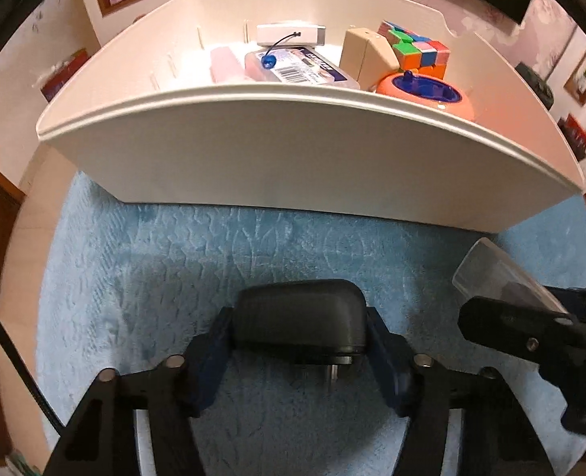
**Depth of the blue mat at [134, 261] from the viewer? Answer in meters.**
The camera is 0.140 m from the blue mat at [134, 261].

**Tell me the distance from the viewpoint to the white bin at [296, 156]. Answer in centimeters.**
The depth is 10.8 cm.

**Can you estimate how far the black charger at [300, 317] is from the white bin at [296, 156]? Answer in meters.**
About 0.070 m, straight-line.

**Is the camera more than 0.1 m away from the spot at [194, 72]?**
Yes

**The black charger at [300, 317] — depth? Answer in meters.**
It's 0.098 m away.

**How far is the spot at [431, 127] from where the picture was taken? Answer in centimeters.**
The spot at [431, 127] sits about 8.0 cm away.

